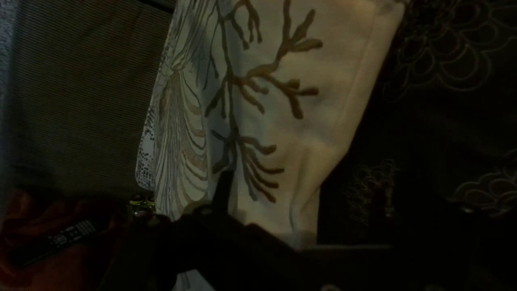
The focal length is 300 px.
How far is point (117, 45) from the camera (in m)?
0.621
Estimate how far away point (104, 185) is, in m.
0.714
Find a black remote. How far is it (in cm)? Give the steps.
Pixel: (53, 243)
Opposite edges: (10, 261), (108, 217)
Size in the image = √((108 - 10)² + (261 - 217)²) = 107 px
Real size ≈ 24.0 cm
Distance = focal length · real size / size in the image = 300 · 24.0 / 107 = 67.3 cm
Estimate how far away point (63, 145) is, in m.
0.675
